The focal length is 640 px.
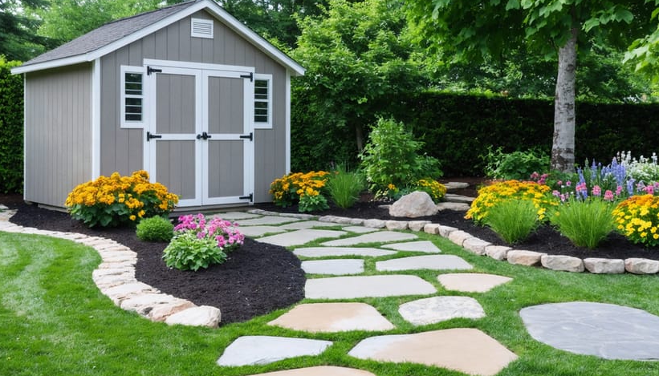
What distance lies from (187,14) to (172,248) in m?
4.50

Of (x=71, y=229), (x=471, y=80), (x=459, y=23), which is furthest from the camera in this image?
(x=471, y=80)

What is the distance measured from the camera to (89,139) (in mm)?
7716

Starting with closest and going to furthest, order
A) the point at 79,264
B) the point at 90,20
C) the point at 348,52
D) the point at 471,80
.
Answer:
the point at 79,264
the point at 348,52
the point at 471,80
the point at 90,20

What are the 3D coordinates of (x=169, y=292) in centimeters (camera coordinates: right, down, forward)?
(-100, 65, 405)

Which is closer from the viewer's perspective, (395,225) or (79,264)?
(79,264)

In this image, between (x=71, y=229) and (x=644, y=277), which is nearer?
(x=644, y=277)

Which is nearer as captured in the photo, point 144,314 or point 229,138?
point 144,314

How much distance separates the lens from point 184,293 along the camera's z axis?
403cm

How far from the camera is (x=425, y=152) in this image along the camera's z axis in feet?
35.5

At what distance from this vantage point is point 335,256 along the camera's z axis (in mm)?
5294

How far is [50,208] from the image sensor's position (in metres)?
8.71

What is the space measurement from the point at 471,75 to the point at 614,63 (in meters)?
3.00

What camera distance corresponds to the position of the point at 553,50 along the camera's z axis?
307 inches

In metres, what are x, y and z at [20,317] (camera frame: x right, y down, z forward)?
(-1.67, 0.70, 3.49)

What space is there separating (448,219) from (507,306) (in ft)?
11.2

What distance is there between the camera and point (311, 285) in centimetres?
428

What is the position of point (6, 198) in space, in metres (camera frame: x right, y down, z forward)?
(-4.75, 0.15, 9.47)

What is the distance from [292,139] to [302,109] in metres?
0.54

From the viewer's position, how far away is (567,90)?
7.63 metres

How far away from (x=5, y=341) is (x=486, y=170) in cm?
854

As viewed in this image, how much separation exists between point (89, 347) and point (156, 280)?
4.29 ft

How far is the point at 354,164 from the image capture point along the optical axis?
11.0m
